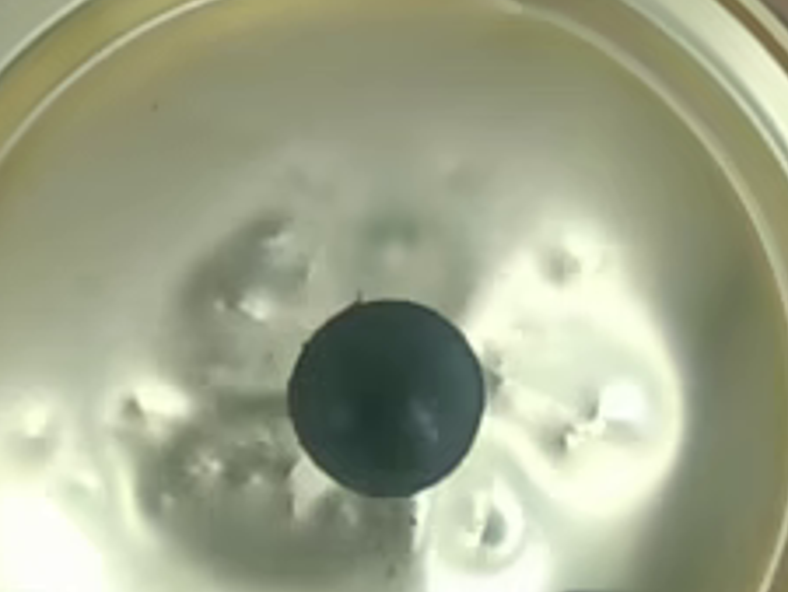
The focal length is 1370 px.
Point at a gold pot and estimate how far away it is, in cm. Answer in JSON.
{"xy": [292, 82], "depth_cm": 20.7}
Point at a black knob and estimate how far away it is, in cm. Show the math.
Position in the image: (386, 383)
Edges: (320, 331), (454, 464)
Apparent size = √((454 - 320)² + (464 - 331)²) = 189 px
Real size ≈ 2.5 cm
Depth = focal length × real size / apparent size = 1370 × 2.5 / 189 = 18.1 cm
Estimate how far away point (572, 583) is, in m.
0.201
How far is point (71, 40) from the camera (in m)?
0.201
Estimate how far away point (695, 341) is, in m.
0.209
